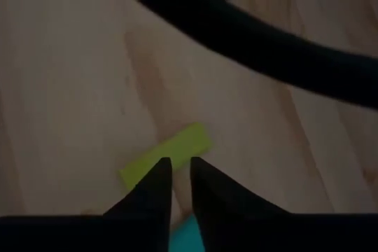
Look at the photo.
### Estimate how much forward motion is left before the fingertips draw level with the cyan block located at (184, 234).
1.7 in

